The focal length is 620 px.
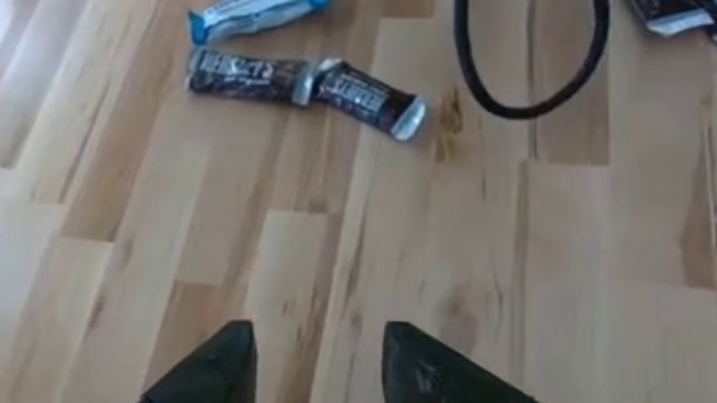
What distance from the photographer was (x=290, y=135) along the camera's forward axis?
372mm

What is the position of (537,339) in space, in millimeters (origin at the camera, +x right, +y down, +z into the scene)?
(82, 65, 300)

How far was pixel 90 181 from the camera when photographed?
371 mm

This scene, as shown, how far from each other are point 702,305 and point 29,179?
382 millimetres

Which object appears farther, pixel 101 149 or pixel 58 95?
pixel 58 95

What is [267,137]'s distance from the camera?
14.67 inches

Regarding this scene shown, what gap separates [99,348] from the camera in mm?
315

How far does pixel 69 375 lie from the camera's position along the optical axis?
30.9 cm

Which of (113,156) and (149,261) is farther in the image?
(113,156)

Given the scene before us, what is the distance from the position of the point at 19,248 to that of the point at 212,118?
0.471ft

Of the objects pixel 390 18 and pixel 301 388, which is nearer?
pixel 301 388

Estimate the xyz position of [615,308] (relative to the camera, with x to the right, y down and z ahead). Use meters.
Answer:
(0.118, 0.051, 0.305)

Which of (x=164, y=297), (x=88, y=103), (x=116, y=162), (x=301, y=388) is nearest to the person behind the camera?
(x=301, y=388)

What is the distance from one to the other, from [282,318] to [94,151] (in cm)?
17.5

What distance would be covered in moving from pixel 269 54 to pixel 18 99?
0.183 metres

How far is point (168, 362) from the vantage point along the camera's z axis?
0.309 metres

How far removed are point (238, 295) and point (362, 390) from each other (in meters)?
0.083

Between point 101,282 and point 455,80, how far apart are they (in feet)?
0.780

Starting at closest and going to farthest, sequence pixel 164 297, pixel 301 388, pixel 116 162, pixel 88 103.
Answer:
pixel 301 388
pixel 164 297
pixel 116 162
pixel 88 103

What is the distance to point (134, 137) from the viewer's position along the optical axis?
384 mm

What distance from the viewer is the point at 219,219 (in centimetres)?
34.8

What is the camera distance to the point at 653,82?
365 millimetres

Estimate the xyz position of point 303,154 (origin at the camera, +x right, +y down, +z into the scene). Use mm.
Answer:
(-34, -27, 365)
